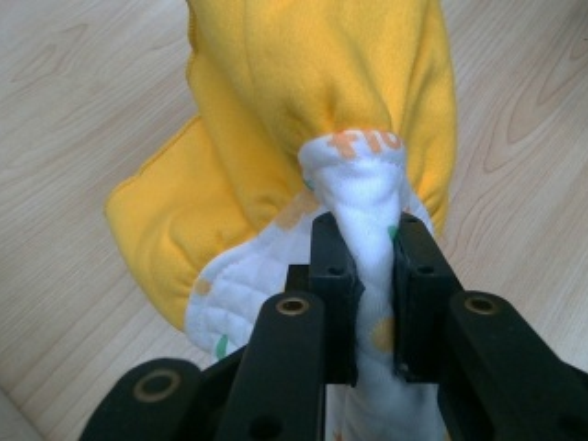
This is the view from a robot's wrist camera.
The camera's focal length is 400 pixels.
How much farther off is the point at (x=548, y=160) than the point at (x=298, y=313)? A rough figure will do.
about 175 mm

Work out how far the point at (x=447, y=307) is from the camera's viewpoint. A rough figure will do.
about 71 mm

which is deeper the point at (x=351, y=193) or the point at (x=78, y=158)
the point at (x=78, y=158)

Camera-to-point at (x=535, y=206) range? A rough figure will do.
about 237 mm

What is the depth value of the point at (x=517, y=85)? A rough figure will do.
about 263 mm

